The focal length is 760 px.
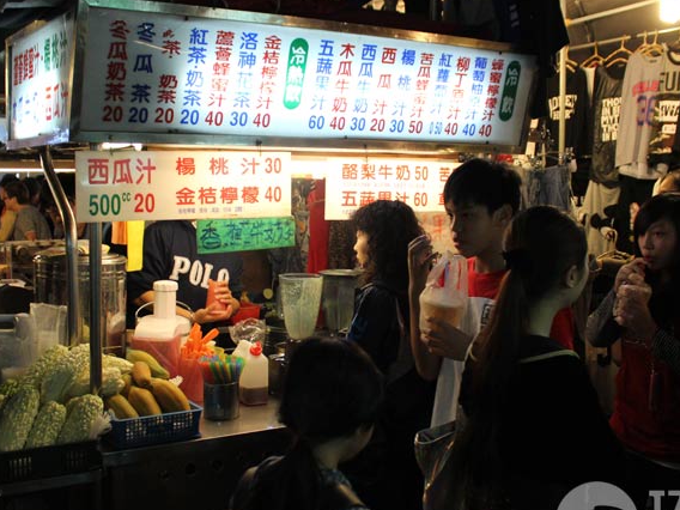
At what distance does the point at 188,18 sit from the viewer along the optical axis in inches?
128

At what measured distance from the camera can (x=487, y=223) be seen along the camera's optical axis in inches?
117

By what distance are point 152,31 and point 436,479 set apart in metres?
2.15

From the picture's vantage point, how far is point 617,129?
301 inches

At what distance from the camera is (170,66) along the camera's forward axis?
3301mm

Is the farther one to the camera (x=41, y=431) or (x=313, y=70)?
(x=313, y=70)

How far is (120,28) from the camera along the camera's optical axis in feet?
10.2

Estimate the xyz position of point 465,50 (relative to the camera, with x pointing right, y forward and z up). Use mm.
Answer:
(692, 4159, 1129)

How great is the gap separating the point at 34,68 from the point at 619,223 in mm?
6067

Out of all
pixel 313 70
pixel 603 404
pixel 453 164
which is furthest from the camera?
pixel 603 404

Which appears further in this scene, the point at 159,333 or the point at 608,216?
the point at 608,216

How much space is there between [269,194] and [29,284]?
345 cm

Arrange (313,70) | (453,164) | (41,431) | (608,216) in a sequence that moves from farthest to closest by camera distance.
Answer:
(608,216), (453,164), (313,70), (41,431)

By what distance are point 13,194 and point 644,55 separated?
7.32 m

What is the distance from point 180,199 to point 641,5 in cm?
534

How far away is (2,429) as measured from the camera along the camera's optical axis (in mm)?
3019

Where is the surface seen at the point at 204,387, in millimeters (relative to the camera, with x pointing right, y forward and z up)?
(-639, 3578, -621)

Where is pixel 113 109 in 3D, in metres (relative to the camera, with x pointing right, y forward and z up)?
(-0.96, 3.20, 0.62)

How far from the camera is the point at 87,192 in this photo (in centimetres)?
315

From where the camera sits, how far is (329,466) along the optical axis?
6.56 ft

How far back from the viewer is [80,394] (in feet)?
10.8

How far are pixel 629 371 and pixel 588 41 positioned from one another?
607 centimetres
